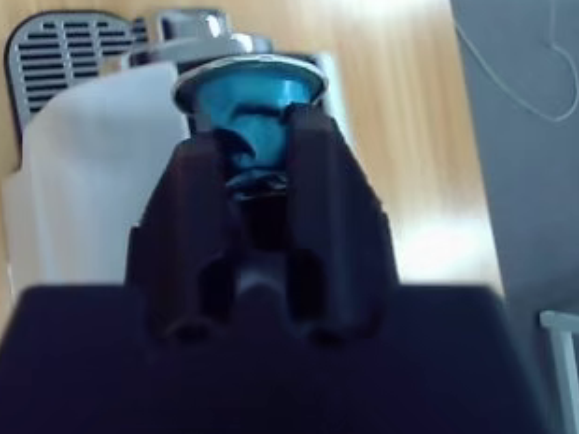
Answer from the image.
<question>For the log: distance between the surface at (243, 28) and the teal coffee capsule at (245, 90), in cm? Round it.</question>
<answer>32</answer>
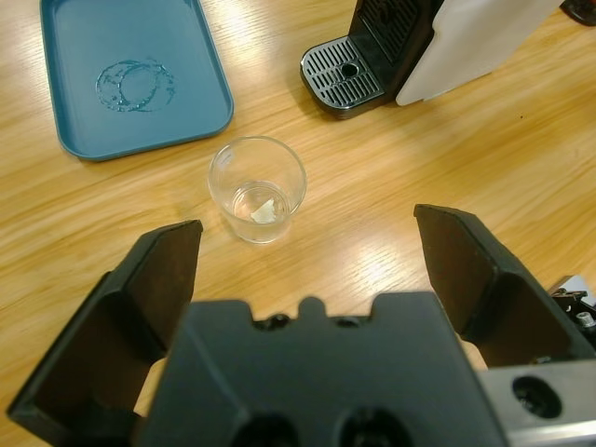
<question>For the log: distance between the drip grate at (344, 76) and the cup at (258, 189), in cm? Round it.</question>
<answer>16</answer>
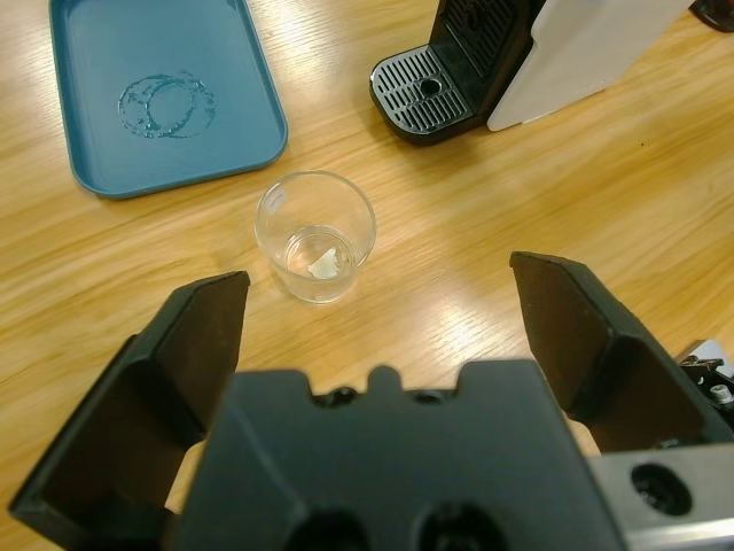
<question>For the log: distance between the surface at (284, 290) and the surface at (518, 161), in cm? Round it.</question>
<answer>26</answer>
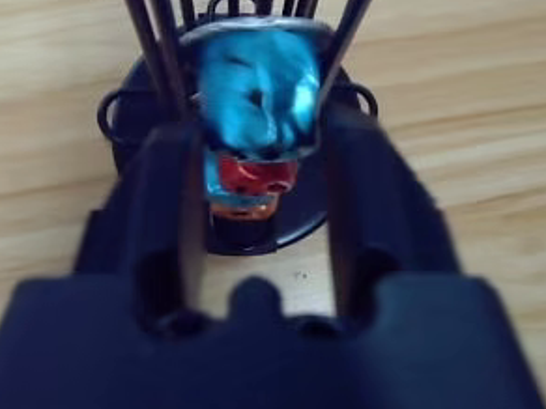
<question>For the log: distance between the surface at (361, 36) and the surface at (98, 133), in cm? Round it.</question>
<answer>13</answer>
